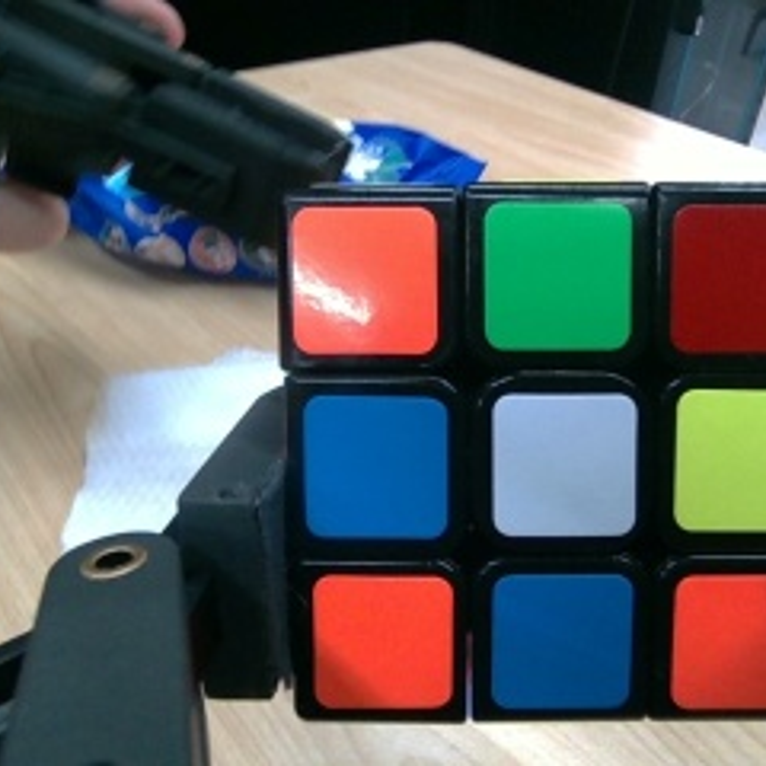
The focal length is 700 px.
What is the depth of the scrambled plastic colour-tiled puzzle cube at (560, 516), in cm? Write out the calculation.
True size ≈ 6.0 cm
Endpoints: (560, 186), (560, 716)
Size in the image = 716 - 186 = 530 px
Distance = focal length * true size / size in the image = 700 * 6.0 / 530 = 7.9 cm
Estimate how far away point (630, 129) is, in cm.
52.3
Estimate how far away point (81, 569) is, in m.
0.063
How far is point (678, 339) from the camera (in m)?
0.074
